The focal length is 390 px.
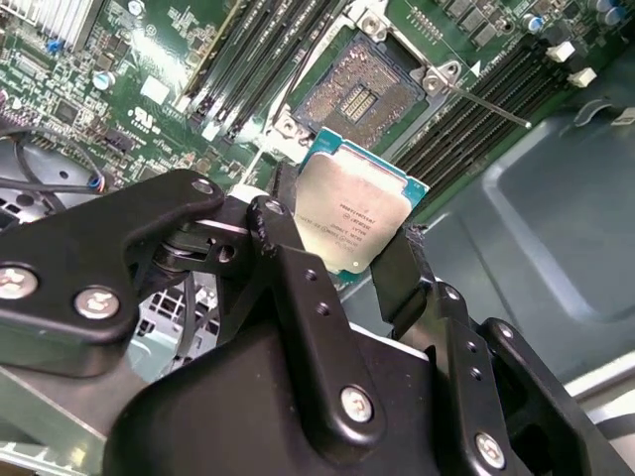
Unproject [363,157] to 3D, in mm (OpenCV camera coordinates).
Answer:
(17, -28, 138)

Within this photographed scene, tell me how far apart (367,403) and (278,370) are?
1.6cm

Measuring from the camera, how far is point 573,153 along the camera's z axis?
0.675 ft

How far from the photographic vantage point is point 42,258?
0.203ft

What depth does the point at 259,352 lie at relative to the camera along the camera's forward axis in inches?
2.75

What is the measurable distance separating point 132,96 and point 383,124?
5.79 inches

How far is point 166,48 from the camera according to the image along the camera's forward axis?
211 millimetres

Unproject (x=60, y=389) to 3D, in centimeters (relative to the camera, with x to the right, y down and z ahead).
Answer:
(-3.7, 2.2, 5.6)

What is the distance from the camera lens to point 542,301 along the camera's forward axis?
0.171 meters

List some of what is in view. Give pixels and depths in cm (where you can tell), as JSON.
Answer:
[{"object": "socket", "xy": [357, 94], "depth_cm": 22.1}, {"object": "thin locking lever", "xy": [485, 104]}, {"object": "chip", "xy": [351, 218], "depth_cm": 14.6}]

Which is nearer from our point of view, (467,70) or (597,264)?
(597,264)

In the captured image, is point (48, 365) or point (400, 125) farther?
point (400, 125)

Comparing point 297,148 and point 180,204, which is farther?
point 297,148

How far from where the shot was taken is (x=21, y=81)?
8.74 inches

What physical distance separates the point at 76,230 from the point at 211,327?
26.3 cm

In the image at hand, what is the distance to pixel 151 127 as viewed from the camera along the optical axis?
0.237 m

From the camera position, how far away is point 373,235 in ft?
0.491

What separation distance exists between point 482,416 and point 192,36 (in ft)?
0.712
